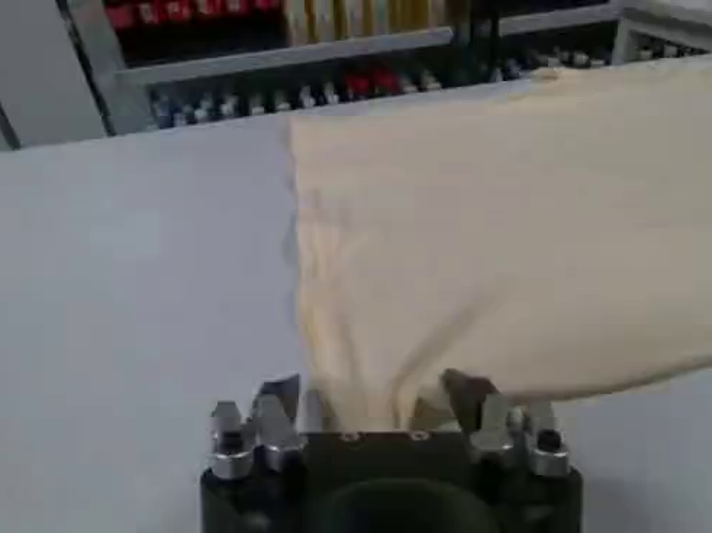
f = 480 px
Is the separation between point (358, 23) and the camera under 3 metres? Yes.
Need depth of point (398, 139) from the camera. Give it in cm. 48.5 centimetres.
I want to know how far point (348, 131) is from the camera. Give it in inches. 20.4 inches.
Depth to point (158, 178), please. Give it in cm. 46.5 centimetres.
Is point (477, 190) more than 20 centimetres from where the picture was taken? Yes.
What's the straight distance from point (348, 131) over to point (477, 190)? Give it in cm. 18.7 centimetres.
